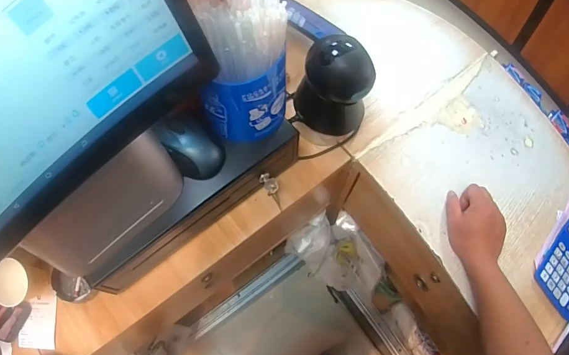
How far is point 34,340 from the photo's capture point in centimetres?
47.3

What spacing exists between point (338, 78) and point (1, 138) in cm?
39.5

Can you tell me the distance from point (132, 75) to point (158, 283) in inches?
13.06

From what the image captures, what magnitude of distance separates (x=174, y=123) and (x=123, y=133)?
0.586ft

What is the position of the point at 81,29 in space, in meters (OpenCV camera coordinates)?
(-0.143, -0.121, 0.246)

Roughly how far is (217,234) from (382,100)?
0.370 meters

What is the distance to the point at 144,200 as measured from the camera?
1.419 ft

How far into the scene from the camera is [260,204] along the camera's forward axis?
0.579 m

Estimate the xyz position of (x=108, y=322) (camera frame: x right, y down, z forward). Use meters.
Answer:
(-0.259, 0.213, 0.493)

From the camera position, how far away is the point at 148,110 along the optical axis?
333 mm

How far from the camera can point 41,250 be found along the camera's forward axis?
363 millimetres

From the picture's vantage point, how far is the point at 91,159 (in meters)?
0.316

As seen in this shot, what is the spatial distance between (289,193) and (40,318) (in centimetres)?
45.1

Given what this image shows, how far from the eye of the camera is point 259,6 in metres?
0.368

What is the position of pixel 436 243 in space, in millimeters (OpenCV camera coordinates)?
(241, 89, 560)

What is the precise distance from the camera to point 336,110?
1.794ft

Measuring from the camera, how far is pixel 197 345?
4.052 ft

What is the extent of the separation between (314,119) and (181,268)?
0.960 feet
